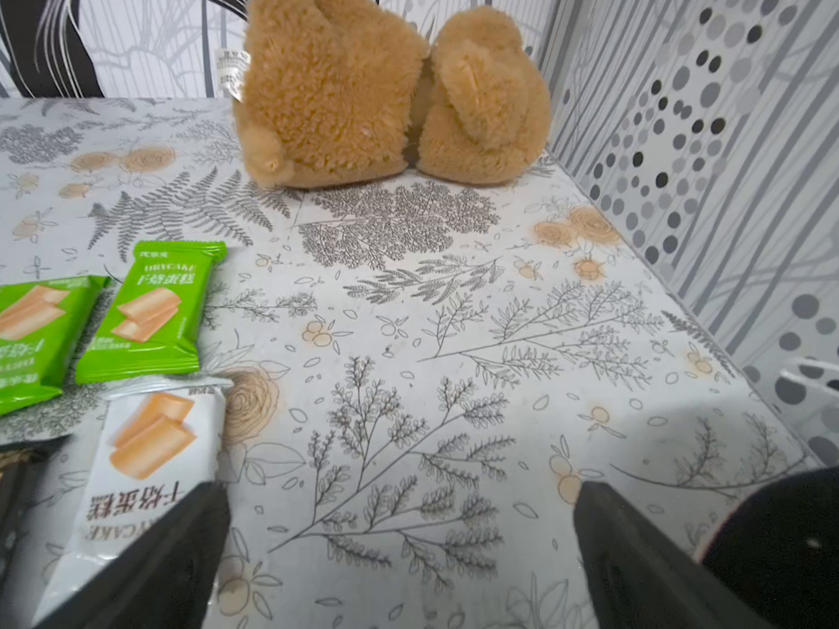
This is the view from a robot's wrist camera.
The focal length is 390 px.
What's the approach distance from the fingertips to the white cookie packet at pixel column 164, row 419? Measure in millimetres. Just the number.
58
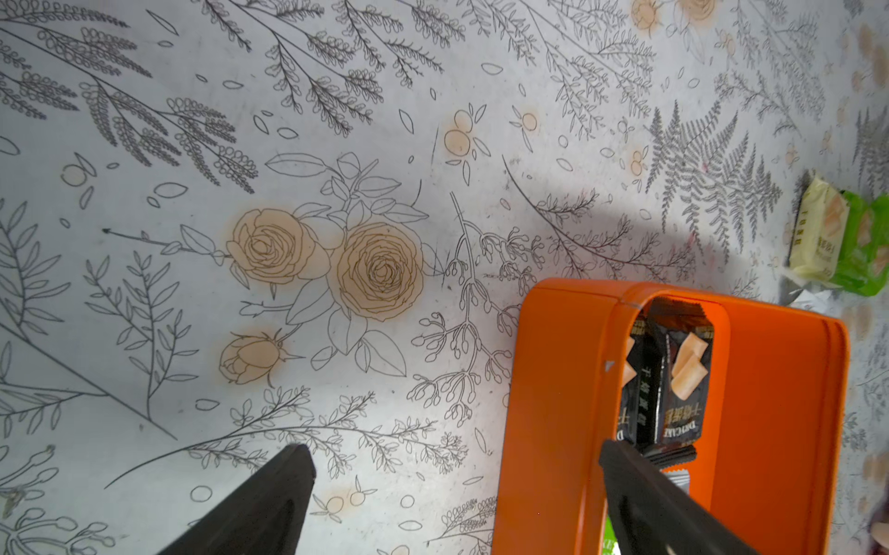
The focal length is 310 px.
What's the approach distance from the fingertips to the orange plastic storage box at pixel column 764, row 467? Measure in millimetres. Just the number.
67
